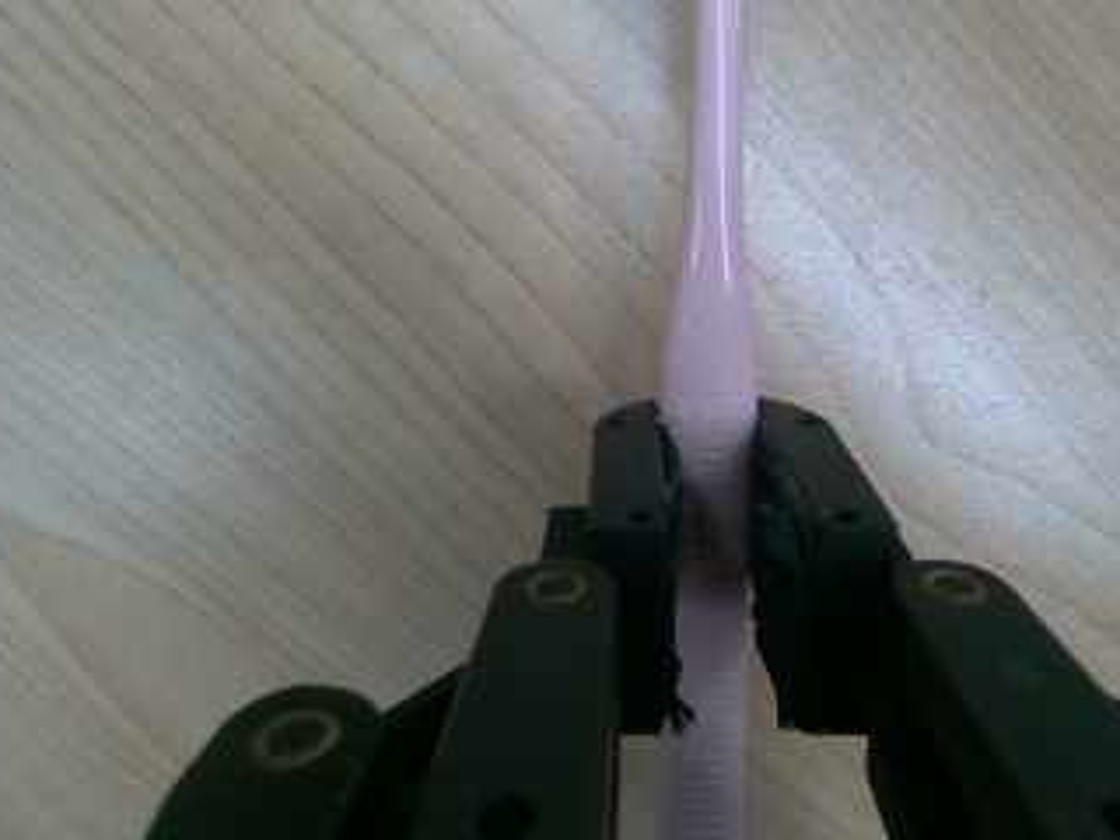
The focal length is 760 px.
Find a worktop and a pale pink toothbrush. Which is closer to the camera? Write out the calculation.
Worktop: pixel (250, 264), depth ≈ 12.5 cm
Pale pink toothbrush: pixel (705, 376), depth ≈ 9.4 cm
Comparison: 9.4 < 12.5
Closer: pale pink toothbrush
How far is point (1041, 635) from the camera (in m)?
0.06
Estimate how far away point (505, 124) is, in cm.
12.1
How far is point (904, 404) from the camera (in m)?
0.12
